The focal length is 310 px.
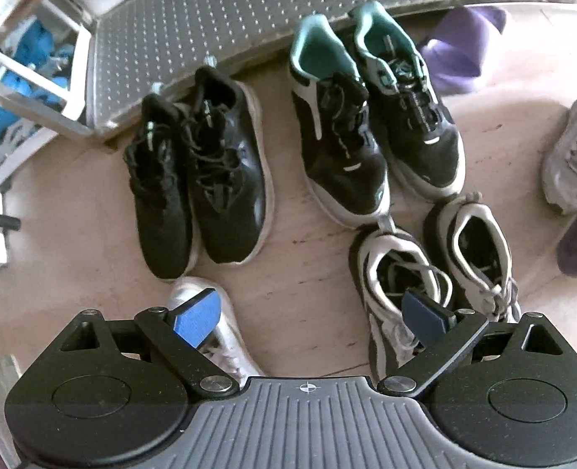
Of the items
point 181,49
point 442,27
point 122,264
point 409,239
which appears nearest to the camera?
point 409,239

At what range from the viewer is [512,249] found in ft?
1.11

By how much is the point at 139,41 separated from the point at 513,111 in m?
0.61

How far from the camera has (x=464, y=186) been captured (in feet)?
1.17

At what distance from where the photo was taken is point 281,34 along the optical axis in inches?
14.28

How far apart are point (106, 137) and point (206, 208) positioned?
0.23 m

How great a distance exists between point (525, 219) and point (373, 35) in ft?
1.04

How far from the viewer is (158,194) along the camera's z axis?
1.148 ft

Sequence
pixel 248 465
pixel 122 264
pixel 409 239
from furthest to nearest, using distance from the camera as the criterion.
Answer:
pixel 122 264 → pixel 409 239 → pixel 248 465

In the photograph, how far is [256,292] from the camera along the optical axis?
40.0cm

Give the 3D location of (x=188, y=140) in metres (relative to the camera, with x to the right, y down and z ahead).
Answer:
(-0.114, -0.104, 0.329)

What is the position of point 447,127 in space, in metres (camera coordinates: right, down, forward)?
(0.185, -0.126, 0.316)

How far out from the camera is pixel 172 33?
39.7cm

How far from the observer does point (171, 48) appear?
39.4cm

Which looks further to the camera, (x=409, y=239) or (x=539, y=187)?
(x=539, y=187)

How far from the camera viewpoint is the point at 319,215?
39.0 cm

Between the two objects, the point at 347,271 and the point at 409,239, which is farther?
the point at 347,271

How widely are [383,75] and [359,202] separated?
145 millimetres

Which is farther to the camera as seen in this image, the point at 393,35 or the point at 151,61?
the point at 151,61

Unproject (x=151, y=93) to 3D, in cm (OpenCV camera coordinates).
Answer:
(-17.5, -17.4, 33.6)

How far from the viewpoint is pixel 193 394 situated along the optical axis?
0.06 meters

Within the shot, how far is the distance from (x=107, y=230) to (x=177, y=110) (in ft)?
0.79

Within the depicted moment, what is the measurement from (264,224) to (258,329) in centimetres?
14.0
